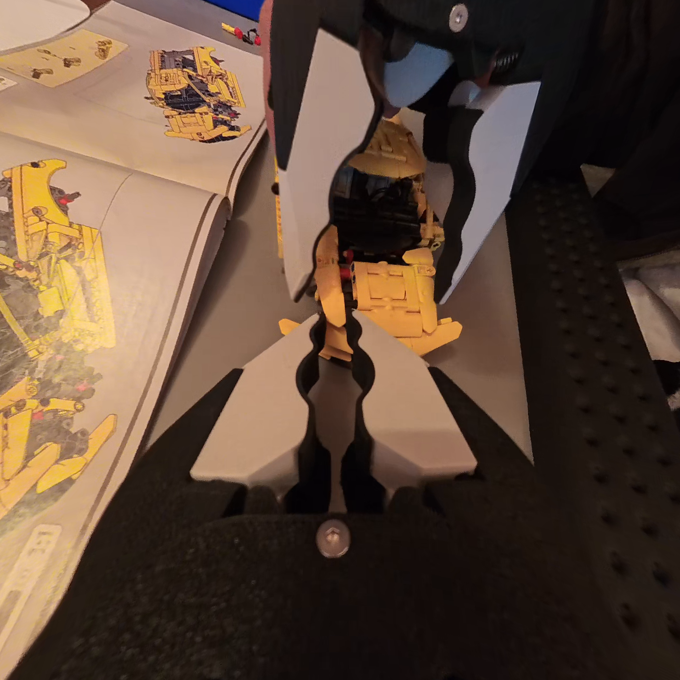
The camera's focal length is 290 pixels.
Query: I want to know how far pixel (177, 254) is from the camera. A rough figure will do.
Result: Pixel (177, 254) sits about 0.16 m away.
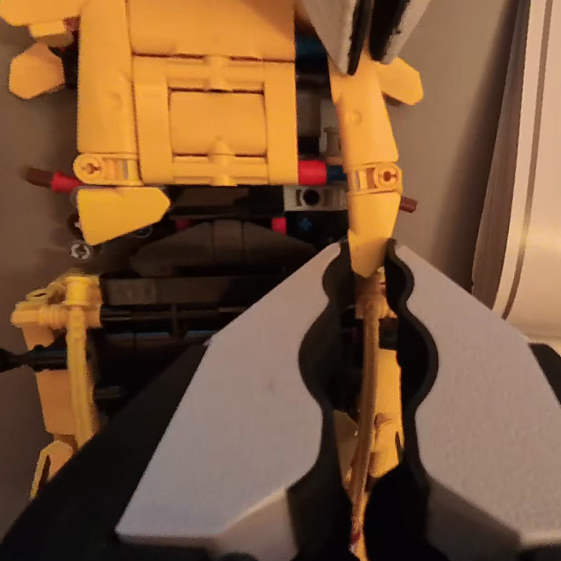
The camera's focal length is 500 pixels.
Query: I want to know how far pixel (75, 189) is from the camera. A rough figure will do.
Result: Pixel (75, 189) sits about 0.14 m away.
